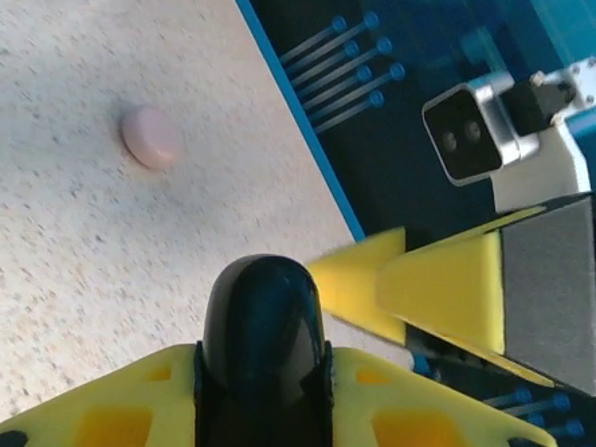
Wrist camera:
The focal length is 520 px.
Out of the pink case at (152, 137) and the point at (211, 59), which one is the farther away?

The point at (211, 59).

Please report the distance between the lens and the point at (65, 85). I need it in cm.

33.6 cm.

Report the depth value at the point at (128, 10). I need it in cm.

43.3 cm.

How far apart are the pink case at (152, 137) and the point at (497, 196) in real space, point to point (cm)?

23.2 cm.

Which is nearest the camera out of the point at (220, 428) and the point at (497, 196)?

The point at (220, 428).

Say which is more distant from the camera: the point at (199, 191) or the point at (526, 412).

The point at (526, 412).

